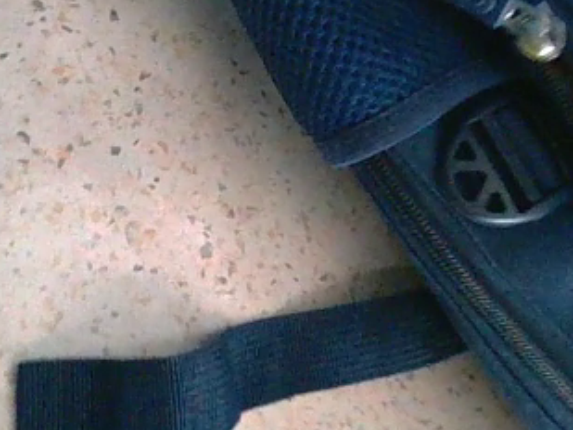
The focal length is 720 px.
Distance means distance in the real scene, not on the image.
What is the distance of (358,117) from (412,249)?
5.2cm

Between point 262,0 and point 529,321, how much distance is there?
4.55 inches

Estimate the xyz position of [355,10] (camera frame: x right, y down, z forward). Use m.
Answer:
(0.017, -0.050, 0.180)

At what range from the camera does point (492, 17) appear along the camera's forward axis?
0.625 ft

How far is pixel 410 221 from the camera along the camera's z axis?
0.691 feet

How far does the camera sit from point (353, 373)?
0.22 m

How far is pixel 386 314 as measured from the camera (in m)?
0.23

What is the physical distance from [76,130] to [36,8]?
0.04 meters

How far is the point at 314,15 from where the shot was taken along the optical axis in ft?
0.58

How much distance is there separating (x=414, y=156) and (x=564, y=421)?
3.72 inches

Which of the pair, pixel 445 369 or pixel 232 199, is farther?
pixel 445 369

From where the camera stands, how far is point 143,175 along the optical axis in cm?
20.2

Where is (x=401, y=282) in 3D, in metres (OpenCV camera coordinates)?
(0.039, 0.023, 0.251)

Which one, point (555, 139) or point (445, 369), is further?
point (445, 369)

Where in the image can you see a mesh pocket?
(345,12)

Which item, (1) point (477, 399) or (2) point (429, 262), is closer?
(2) point (429, 262)

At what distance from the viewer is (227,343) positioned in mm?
203

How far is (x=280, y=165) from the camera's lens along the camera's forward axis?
0.754 feet
